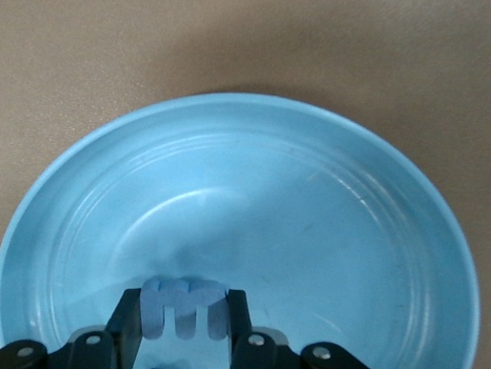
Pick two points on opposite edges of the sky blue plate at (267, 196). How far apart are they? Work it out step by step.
True span ≈ 17.6 cm
Edge pixels: (21, 203), (474, 270)
Span in the image = √((474 − 21)² + (270 − 203)²) = 458 px
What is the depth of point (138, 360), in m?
0.184
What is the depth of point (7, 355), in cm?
10.7
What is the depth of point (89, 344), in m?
0.115
